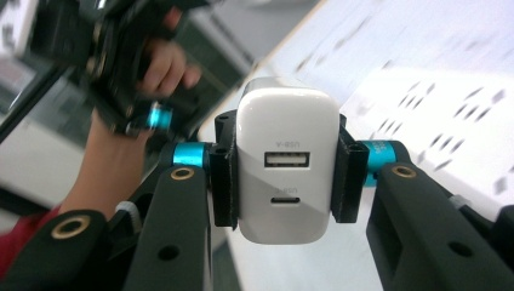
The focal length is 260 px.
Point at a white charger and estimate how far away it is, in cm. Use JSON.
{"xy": [287, 113], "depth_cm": 8.5}
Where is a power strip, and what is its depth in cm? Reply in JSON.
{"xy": [441, 112], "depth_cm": 17.5}
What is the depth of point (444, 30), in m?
0.261
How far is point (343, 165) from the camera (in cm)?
8.7
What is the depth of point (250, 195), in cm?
9.4
